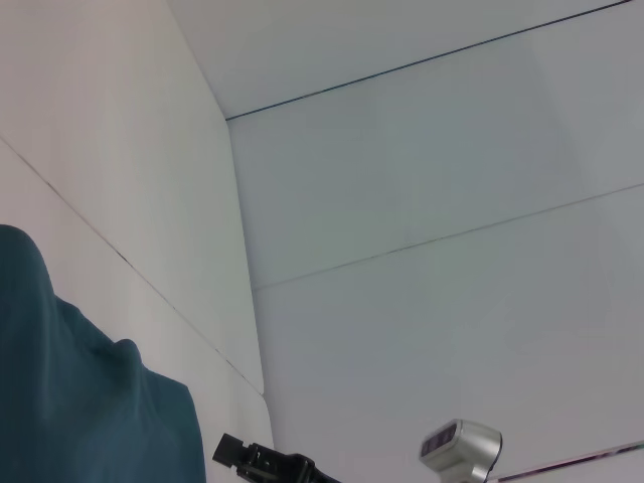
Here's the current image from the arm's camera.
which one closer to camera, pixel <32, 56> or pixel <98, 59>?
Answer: Depth-wise, of pixel <32, 56> and pixel <98, 59>, the nearer is pixel <32, 56>.
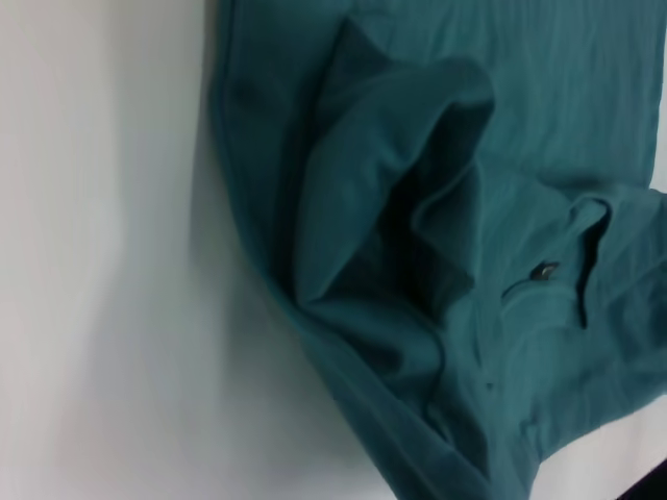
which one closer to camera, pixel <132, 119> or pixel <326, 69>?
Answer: Depth-wise, of pixel <132, 119> and pixel <326, 69>, the nearer is pixel <132, 119>.
